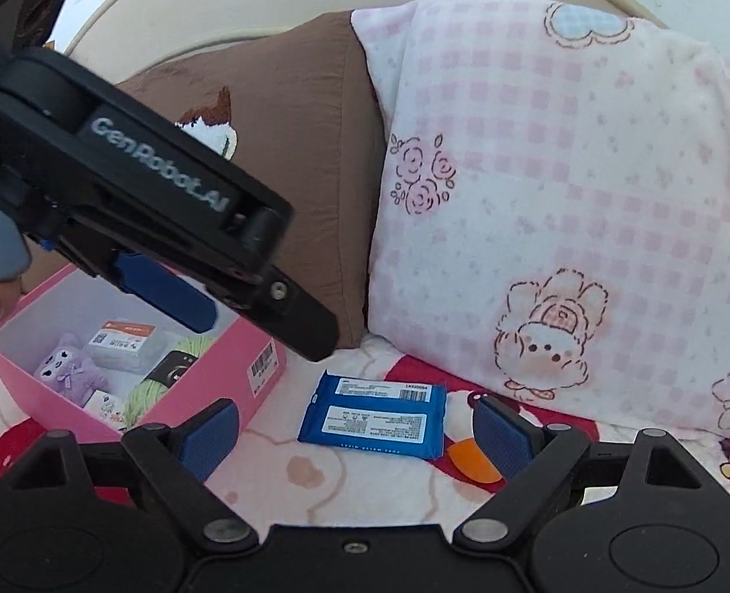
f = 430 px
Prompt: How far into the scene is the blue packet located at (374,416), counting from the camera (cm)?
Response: About 38.5 cm.

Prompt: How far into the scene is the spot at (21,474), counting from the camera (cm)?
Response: About 6.0 cm.

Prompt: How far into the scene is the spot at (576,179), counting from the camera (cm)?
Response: About 32.8 cm.

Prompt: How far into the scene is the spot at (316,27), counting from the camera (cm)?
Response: About 39.6 cm.

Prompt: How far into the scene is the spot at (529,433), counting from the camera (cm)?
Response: About 9.8 cm.

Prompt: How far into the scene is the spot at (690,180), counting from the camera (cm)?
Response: About 28.0 cm.

